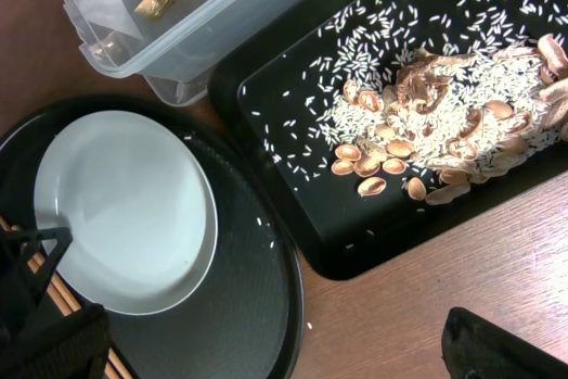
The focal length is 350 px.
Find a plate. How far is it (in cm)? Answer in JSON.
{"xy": [121, 186], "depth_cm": 33.3}
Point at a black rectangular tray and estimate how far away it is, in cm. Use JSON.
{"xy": [332, 218], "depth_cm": 29.6}
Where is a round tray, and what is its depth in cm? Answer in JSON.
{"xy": [216, 345], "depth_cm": 33.8}
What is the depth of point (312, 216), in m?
0.299
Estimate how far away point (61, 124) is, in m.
0.331
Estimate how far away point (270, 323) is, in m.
0.322
